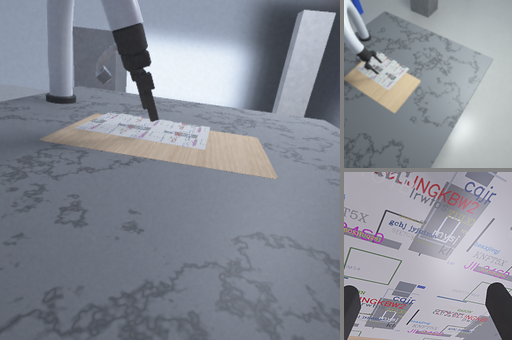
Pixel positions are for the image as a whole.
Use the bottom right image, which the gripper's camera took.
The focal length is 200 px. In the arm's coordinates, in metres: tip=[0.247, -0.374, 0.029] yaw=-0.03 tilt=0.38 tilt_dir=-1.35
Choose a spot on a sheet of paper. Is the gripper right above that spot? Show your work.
Sheet of paper: at (420, 237)
Where the gripper would land: (416, 253)
Offset right in the image ≈ 0.004 m
Offset up in the image ≈ 0.015 m
Image right, in the arm's axes = (cos(yaw), sin(yaw)) = (cos(-0.03), sin(-0.03)) = (1.000, -0.030)
Image up, in the arm's axes = (-sin(yaw), cos(yaw)) = (0.030, 1.000)
Move = offset right * image right + offset up * image up = 0.004 * (1.000, -0.030) + 0.015 * (0.030, 1.000) = (0.004, 0.015) m
Target = tip + move = (0.247, -0.374) + (0.004, 0.015) = (0.251, -0.359) m
Length of the move = sqrt(0.004^2 + 0.015^2) = 0.016 m
Lined up (within 0.02 m)? 0.016 < 0.02, so yes
